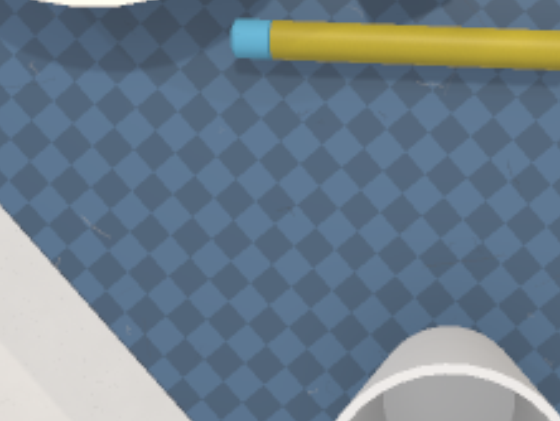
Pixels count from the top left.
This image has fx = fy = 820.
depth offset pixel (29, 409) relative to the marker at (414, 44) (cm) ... 102
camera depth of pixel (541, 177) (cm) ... 30
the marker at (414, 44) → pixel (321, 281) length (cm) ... 10
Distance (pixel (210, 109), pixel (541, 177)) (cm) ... 13
